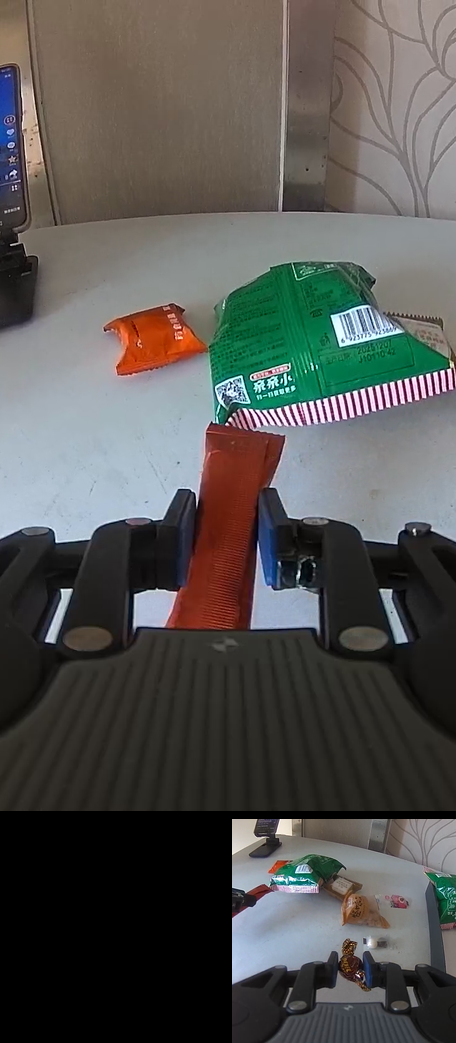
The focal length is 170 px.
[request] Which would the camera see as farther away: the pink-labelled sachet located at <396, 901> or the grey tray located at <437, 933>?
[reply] The pink-labelled sachet.
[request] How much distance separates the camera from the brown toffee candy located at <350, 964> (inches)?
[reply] Roughly 5.2 inches.
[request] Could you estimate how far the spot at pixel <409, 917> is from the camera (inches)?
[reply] Roughly 11.8 inches.
